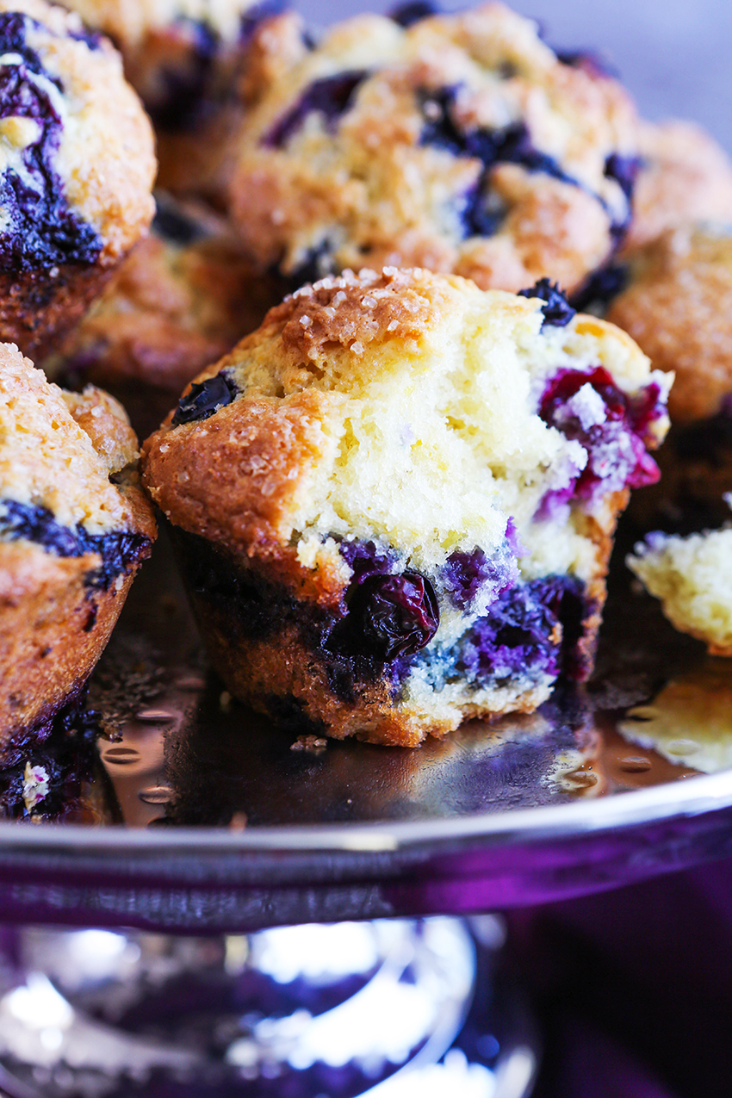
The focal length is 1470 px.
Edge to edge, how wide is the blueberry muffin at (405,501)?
About 2.6 in across.
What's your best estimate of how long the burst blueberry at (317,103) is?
Somewhere around 0.8 in.
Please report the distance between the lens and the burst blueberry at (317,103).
Around 9.6 in.
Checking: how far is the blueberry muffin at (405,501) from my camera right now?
The blueberry muffin at (405,501) sits about 7.2 in away.
